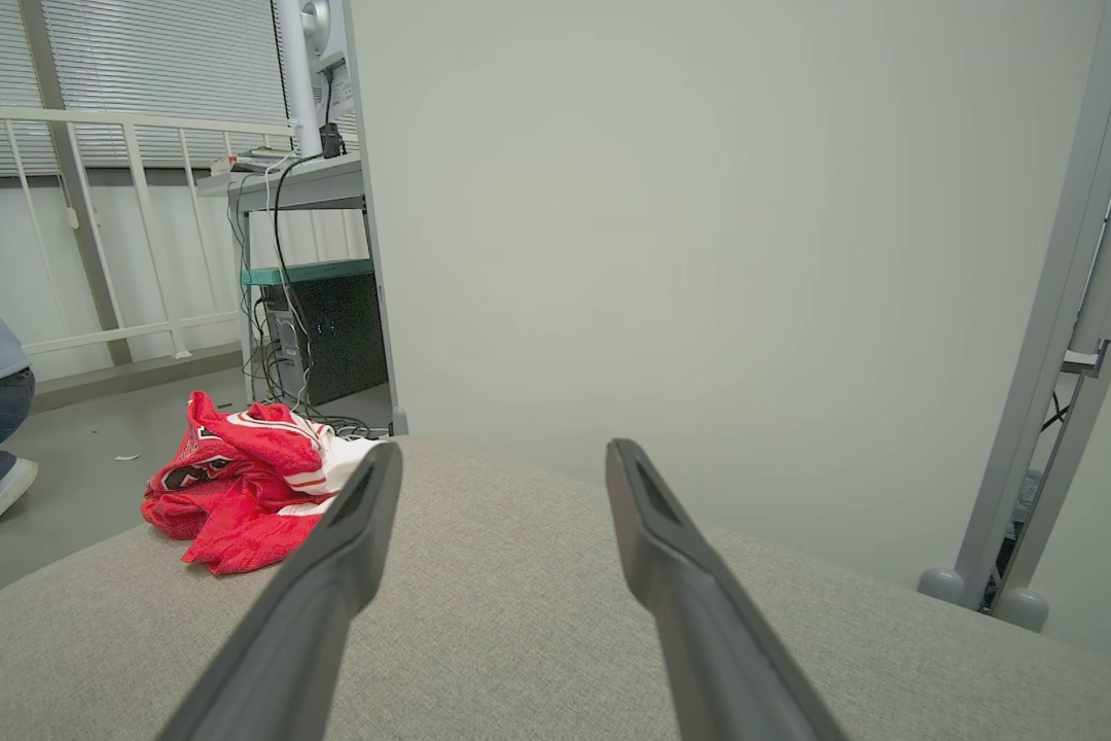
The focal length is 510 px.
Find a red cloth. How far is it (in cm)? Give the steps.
Pixel: (220, 492)
Edge pixels: (202, 561), (281, 406)
Apparent size = sqrt((281 - 202)^2 + (561 - 406)^2) = 174 px
Physical size ≈ 15.4 cm
Depth = focal length * physical size / apparent size = 510 * 15.4 / 174 = 45.1 cm
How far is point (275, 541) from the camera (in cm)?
38.7
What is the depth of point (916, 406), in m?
0.521
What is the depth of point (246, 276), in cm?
161.9
